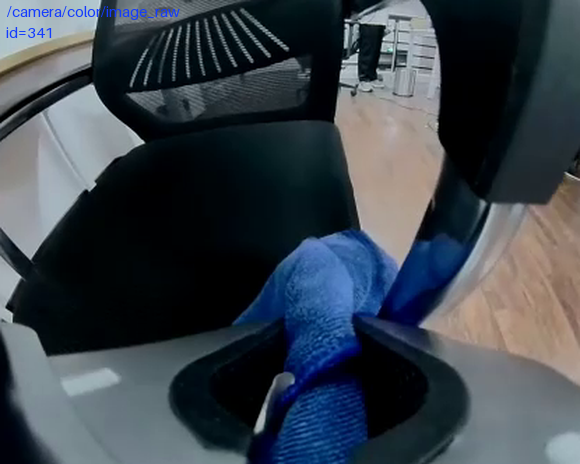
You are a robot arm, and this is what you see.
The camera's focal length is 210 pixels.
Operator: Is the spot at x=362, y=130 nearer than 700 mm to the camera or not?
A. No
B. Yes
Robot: A
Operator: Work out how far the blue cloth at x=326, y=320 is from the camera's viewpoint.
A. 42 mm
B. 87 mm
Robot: B
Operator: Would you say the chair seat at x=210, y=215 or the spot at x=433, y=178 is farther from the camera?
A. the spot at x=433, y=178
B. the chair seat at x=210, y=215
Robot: A
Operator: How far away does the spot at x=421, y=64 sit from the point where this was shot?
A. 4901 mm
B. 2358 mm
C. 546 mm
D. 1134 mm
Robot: B
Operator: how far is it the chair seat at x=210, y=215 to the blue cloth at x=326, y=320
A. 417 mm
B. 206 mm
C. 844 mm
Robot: B
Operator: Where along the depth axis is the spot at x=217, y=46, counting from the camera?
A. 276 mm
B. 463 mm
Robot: A
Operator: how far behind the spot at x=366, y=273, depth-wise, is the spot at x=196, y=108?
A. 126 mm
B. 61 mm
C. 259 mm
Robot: C
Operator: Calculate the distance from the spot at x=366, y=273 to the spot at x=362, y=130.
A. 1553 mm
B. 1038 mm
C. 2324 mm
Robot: A
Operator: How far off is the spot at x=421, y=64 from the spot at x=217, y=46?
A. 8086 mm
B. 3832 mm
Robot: B
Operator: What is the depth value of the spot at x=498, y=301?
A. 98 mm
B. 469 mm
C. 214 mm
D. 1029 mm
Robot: B
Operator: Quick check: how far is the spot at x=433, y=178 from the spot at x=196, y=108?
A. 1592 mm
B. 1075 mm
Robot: B
